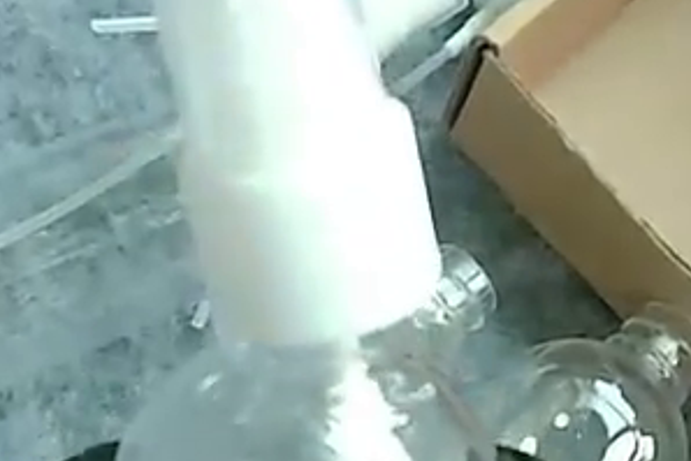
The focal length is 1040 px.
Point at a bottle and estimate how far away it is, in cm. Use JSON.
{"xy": [592, 408], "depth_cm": 20.3}
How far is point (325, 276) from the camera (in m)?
0.087
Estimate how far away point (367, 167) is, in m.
0.087
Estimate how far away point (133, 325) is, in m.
0.227
